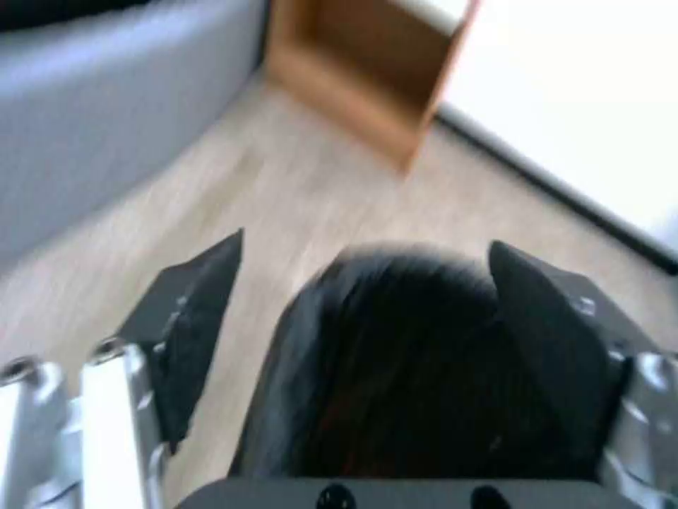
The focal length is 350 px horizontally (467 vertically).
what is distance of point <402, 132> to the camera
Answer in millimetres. 821 mm
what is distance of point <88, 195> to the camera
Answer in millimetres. 473 mm
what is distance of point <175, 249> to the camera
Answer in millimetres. 531 mm
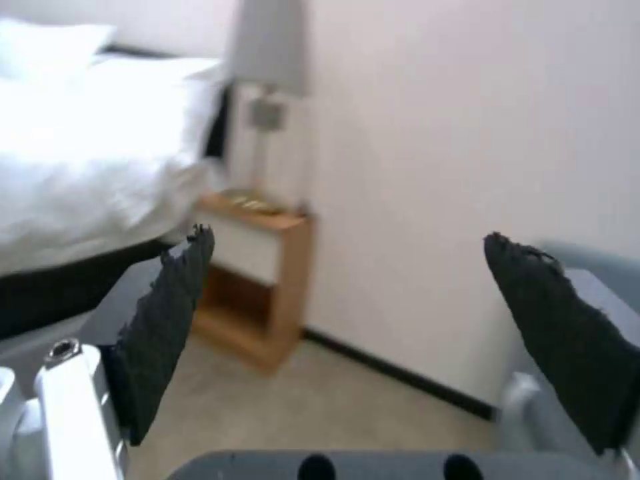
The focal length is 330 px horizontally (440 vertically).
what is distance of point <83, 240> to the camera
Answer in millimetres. 882 mm
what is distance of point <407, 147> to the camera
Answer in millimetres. 1281 mm
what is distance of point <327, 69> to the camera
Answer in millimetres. 1358 mm
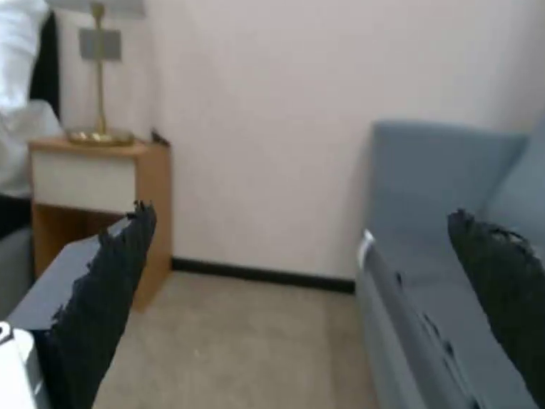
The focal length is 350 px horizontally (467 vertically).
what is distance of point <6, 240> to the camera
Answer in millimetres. 1164 mm
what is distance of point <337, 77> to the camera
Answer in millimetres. 1407 mm
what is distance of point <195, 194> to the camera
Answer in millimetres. 1525 mm
